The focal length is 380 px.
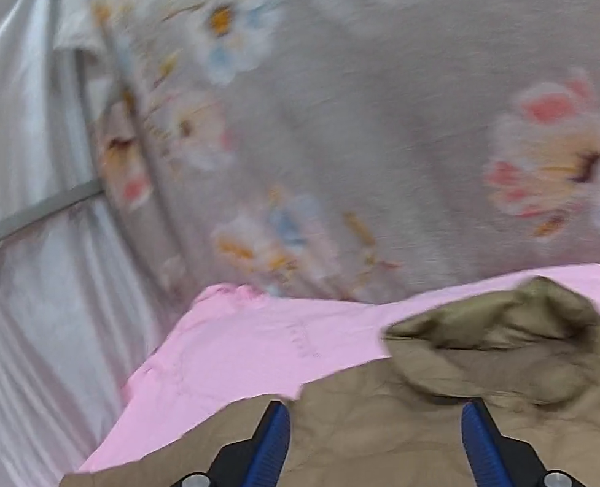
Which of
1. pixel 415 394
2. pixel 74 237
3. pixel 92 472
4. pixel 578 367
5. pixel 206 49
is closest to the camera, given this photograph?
pixel 578 367

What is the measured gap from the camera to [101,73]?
24.34 inches

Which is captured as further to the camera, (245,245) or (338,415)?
(245,245)

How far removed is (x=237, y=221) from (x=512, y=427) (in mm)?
581

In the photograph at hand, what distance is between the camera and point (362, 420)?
1.096ft

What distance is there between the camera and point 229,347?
58.5cm

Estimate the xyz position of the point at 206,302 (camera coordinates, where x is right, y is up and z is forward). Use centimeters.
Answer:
(-19.5, -11.5, 76.7)

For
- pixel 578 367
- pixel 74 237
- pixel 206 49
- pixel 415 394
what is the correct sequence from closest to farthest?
pixel 578 367
pixel 415 394
pixel 206 49
pixel 74 237

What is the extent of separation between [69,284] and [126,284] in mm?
125

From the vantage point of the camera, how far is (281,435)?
0.097 m

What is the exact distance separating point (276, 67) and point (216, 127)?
6.25 inches

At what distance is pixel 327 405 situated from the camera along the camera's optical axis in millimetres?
379

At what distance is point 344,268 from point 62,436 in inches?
23.31

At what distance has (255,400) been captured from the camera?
0.421m

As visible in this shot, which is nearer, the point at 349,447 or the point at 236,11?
the point at 349,447

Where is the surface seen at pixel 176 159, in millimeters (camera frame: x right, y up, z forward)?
(-245, 170, 713)

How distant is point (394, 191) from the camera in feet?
1.758

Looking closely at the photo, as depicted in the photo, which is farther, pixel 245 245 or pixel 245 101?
pixel 245 245

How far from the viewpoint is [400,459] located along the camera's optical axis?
0.263 meters

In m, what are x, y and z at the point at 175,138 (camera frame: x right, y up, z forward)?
(-0.243, 0.205, 0.688)

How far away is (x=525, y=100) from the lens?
0.387 meters

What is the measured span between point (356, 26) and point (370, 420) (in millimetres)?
475

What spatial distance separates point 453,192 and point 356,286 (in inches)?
9.72
